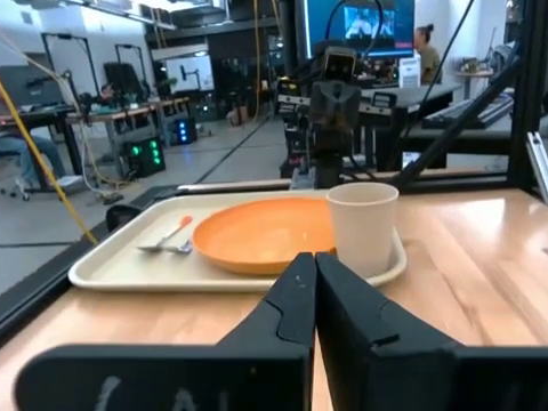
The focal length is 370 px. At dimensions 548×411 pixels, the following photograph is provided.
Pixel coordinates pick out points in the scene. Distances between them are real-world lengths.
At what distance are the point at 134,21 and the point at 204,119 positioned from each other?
1846 millimetres

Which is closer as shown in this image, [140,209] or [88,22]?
[140,209]

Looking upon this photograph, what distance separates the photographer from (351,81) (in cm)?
57.5

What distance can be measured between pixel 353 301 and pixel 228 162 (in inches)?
180.24

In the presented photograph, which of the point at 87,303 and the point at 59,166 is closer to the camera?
the point at 87,303

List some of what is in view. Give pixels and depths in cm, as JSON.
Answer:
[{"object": "cup", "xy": [363, 226], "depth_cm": 40.7}]

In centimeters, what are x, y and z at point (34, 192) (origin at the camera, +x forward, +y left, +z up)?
(465.1, 300.9, 16.4)

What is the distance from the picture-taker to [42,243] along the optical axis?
3.08 m

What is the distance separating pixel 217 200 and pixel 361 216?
0.42 meters

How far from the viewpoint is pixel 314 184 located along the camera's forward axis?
0.77 meters

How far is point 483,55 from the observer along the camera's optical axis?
14.978 ft

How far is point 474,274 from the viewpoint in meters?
0.43

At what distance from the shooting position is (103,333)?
0.41m

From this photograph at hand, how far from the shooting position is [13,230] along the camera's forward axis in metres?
3.48

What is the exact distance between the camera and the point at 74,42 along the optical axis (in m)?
5.18

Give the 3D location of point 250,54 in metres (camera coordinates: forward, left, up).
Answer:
(5.594, 0.349, 2.283)

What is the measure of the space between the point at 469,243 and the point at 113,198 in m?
4.08

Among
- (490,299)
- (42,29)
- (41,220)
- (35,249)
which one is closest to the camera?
(490,299)
